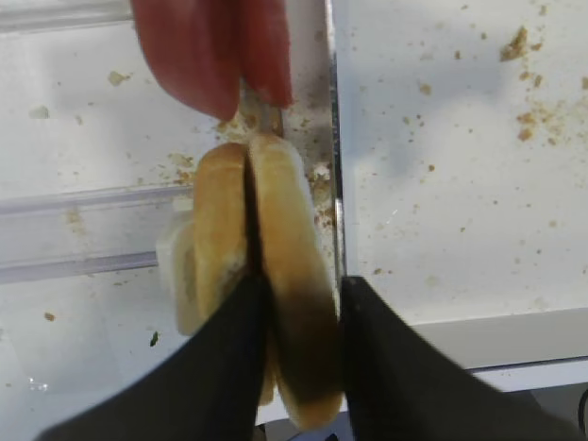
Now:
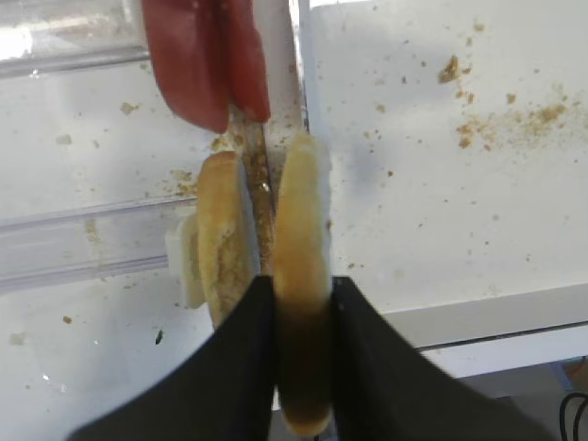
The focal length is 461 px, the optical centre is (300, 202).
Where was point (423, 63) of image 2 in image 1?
[483, 35]
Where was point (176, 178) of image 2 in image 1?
[175, 162]
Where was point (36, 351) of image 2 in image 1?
[16, 349]
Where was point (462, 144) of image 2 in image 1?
[521, 137]
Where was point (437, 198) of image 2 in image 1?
[484, 199]
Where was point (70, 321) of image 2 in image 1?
[53, 318]
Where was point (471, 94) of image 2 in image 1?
[539, 76]
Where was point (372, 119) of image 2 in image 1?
[414, 102]
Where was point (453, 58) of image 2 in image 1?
[521, 30]
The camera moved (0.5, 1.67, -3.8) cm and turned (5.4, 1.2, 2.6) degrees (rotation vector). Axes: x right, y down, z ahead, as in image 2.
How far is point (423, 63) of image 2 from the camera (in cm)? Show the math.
Match in image 1: (483, 35)
Lens distortion: small
With the camera's turn undone = (483, 35) rotated by (-5.4, -1.2, -2.6) degrees = (460, 76)
Disparity in x = 460 - 423 = 37 px
Pixels from centre = 460 - 300 = 160 px
Depth = (focal length · move right - pixels from centre · move ahead) / disparity = (461 · 0.5 - 160 · (-3.8)) / 37 = (230.5 - (-608)) / 37 = 838.5 / 37 = 22.7 cm
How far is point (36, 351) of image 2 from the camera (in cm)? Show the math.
Match in image 1: (16, 349)
Lens distortion: small
With the camera's turn undone = (16, 349) rotated by (-5.4, -1.2, -2.6) degrees = (0, 415)
Disparity in y = 415 - 351 = 64 px
Pixels from centre = 415 - 202 = 213 px
Depth = (focal length · move down - pixels from centre · move ahead) / disparity = (461 · 1.67 - 213 · (-3.8)) / 64 = (769.87 - (-809.4)) / 64 = 1579.27 / 64 = 24.7 cm
